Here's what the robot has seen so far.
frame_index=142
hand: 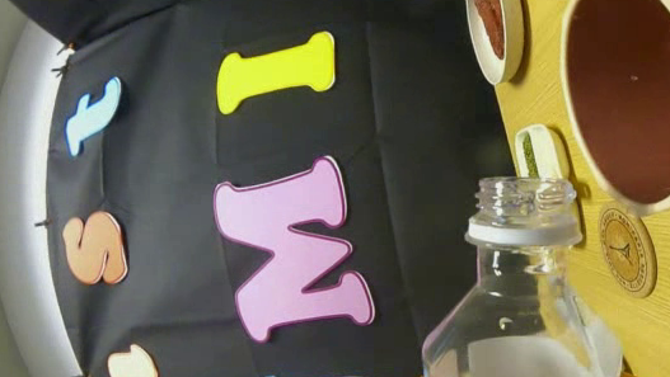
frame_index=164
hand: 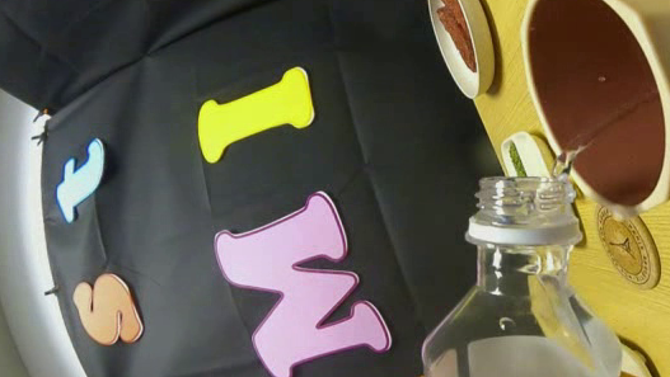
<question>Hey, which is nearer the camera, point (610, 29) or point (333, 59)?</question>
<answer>Closer: point (610, 29)</answer>
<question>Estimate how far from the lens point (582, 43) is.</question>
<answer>About 5.4 in from the camera.</answer>
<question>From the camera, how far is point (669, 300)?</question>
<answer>Its depth is about 10.4 in.</answer>
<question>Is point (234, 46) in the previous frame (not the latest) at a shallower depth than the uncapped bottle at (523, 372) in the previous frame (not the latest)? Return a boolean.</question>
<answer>false</answer>
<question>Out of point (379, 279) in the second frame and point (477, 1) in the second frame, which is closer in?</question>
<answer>Point (477, 1) in the second frame is closer.</answer>
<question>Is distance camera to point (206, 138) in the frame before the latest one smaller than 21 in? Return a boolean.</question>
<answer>false</answer>
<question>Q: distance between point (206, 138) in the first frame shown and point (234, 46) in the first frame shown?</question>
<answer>roughly 10.7 in</answer>
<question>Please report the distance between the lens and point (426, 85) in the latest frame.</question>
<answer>I'd estimate 33.2 in.</answer>
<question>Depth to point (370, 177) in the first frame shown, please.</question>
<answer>Around 31.5 in.</answer>
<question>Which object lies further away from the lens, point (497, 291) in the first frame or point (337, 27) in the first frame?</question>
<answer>That's point (337, 27) in the first frame.</answer>
